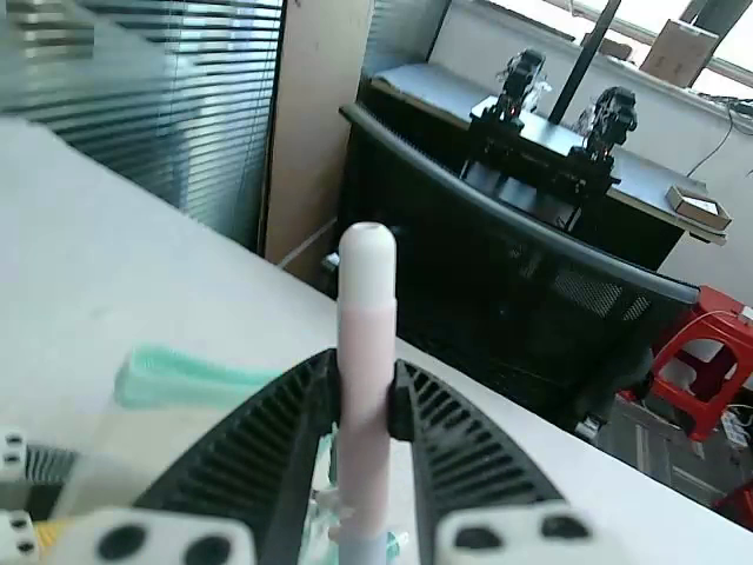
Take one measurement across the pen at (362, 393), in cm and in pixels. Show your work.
Physical size ≈ 1.2 cm
Opposite edges: (340, 393), (388, 393)
Apparent size = 388 - 340 = 48 px
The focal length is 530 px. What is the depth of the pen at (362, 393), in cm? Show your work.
Distance from the camera = focal length · physical size / apparent size = 530 · 1.2 / 48 = 13.2 cm
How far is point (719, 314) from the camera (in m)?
1.806
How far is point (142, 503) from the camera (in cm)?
8.5
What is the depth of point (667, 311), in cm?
62.5
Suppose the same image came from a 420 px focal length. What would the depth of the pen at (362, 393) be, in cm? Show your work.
Distance from the camera = focal length · physical size / apparent size = 420 · 1.2 / 48 = 10.5 cm
